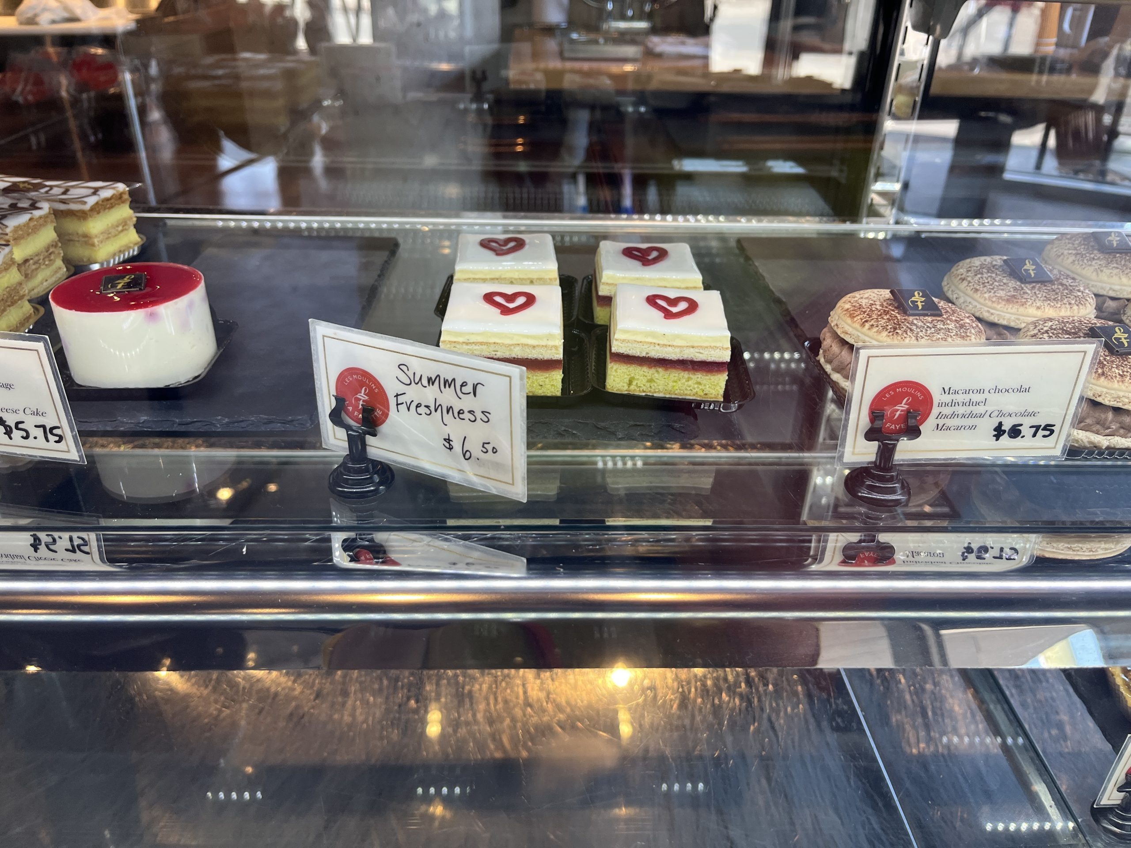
[request] Next: overall length of the black sign holder stand seen at x=358, y=460.
[reply] roughly 4.2 cm
[request] Before I go further, how long is the chocolate macaron seen at x=886, y=329?
[reply] roughly 7.8 cm
[request] Report the longest visible dimension of the price card sign seen at x=969, y=398.
[reply] roughly 9.0 cm
